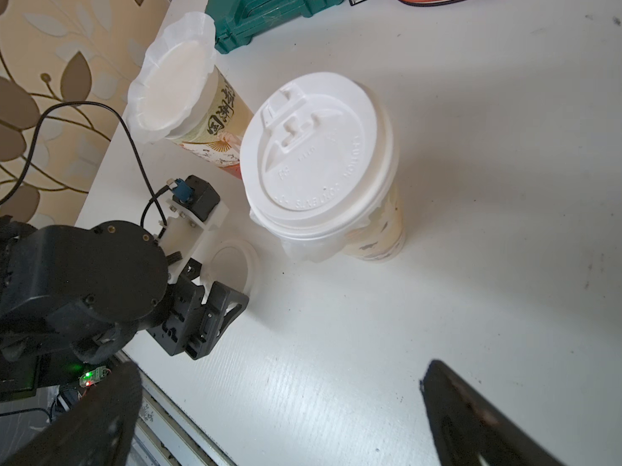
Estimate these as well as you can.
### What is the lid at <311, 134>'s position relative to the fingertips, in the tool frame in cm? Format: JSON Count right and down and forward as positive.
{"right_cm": 1.7, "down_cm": -5.7, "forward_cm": 9.4}

